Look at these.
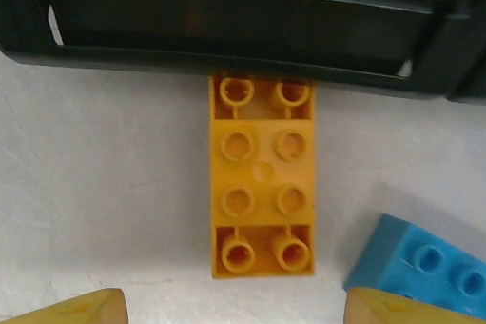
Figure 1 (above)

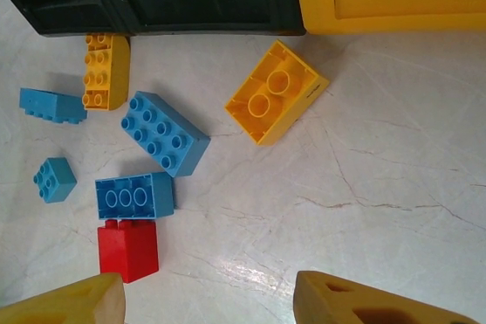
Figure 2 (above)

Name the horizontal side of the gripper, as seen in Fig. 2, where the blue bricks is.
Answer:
Left.
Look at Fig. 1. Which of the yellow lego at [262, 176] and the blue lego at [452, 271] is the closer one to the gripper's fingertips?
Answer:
The yellow lego.
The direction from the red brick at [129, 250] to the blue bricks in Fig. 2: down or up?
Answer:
Up.
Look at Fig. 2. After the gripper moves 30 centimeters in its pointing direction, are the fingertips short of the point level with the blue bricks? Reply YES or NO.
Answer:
NO.
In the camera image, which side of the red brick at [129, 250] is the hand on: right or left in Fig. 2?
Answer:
Right.
